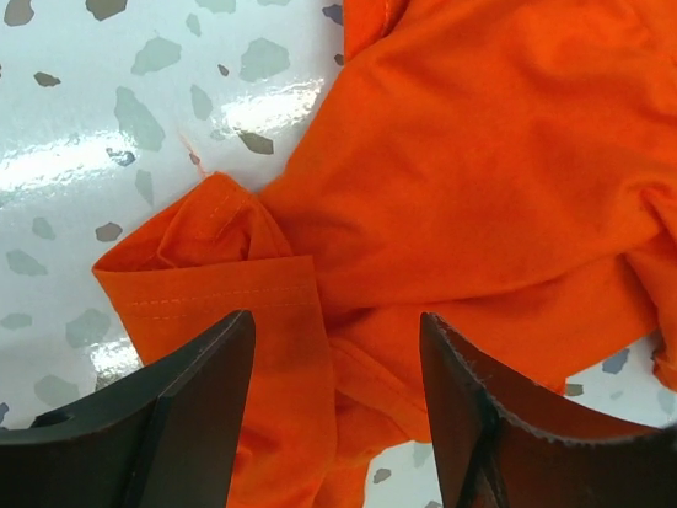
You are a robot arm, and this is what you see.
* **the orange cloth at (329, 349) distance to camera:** 18.9 cm
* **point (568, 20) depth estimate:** 20.0 cm
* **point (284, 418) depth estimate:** 19.4 cm
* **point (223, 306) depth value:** 18.4 cm
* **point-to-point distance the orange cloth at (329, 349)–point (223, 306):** 4.4 cm
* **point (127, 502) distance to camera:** 7.1 cm
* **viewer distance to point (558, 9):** 19.8 cm
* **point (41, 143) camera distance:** 19.1 cm
